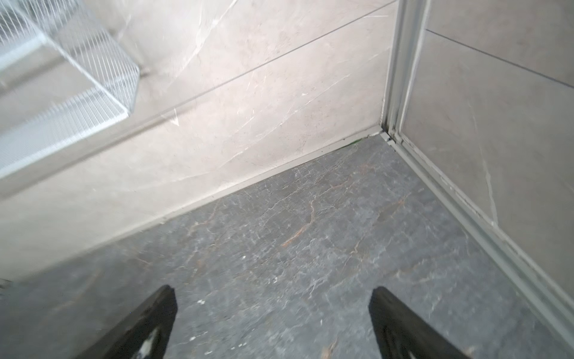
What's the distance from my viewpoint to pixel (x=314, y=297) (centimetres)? 32.9
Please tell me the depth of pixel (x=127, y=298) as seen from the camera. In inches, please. 16.8
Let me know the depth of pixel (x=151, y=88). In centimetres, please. 33.2
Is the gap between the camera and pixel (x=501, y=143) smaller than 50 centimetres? yes
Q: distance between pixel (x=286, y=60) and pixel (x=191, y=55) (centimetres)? 15.1
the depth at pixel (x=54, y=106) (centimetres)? 31.8
